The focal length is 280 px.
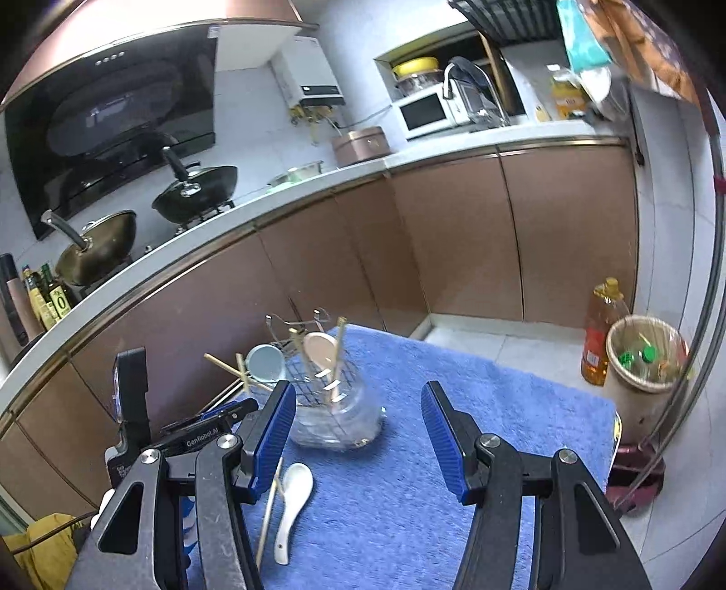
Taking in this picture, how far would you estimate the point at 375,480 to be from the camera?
0.280 metres

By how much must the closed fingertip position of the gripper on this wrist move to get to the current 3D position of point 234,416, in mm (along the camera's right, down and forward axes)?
(-122, 62, 112)

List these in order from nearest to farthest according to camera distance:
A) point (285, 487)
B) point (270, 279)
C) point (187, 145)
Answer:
point (285, 487)
point (270, 279)
point (187, 145)

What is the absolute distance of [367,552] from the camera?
203mm

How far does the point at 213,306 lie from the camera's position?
0.591 metres

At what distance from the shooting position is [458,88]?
93.4 centimetres

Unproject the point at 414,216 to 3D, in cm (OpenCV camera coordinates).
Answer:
(21.7, -38.9, 103.3)

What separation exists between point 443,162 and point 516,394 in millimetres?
816

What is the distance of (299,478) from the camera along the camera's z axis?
0.295m

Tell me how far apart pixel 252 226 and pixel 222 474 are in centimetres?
67.9

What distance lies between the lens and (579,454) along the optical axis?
0.648 feet

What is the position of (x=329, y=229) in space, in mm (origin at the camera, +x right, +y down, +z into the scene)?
(-90, -263, 820)

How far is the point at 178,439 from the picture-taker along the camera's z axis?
0.165 meters

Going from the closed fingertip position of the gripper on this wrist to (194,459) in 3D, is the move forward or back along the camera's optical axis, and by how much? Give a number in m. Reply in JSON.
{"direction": "back", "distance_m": 0.058}

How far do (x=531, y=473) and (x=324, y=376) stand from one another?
0.259 metres

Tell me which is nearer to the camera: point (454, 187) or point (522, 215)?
point (522, 215)

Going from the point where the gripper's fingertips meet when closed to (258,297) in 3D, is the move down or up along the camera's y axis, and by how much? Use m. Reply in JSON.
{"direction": "up", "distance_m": 0.082}

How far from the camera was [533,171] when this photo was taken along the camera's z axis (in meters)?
0.638

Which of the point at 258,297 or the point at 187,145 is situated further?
the point at 187,145

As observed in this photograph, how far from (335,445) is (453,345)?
93.4 centimetres

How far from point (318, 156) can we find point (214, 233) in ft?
3.634

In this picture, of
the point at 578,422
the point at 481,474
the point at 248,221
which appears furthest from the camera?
the point at 248,221

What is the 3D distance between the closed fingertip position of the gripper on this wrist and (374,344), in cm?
39.5

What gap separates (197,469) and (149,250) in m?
0.740

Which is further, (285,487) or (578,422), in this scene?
(285,487)

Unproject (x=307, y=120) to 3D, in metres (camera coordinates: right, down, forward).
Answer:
(-0.293, -1.111, 1.289)

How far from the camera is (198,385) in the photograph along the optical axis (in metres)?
0.572
